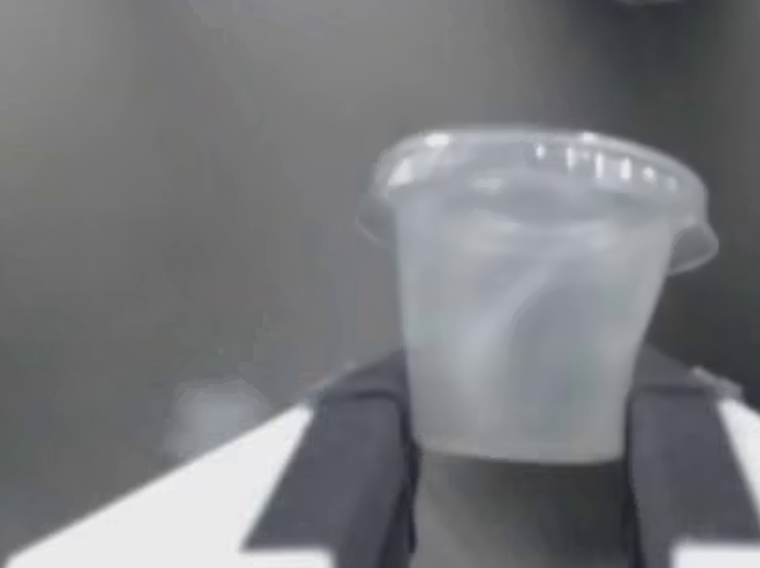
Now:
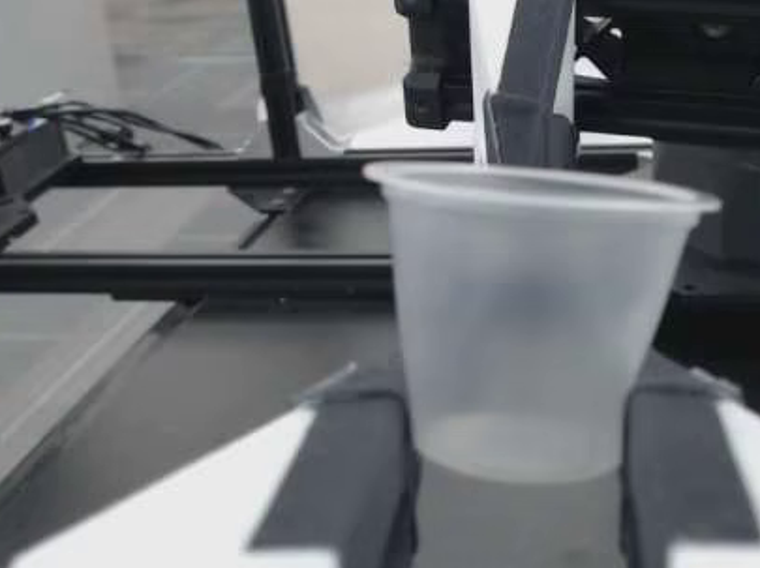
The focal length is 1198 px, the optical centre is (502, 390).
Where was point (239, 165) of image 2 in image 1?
out of view
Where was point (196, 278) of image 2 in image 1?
out of view
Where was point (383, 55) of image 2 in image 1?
out of view
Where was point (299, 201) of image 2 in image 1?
out of view
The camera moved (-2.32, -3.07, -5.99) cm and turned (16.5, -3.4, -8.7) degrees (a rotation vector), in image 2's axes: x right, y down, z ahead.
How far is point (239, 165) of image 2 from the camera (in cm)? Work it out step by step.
Same point in image 1: out of view, so can't triangulate
Depth ~ 82.1 cm
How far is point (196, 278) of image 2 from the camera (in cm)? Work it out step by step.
Same point in image 1: out of view, so can't triangulate
Depth ~ 67.7 cm
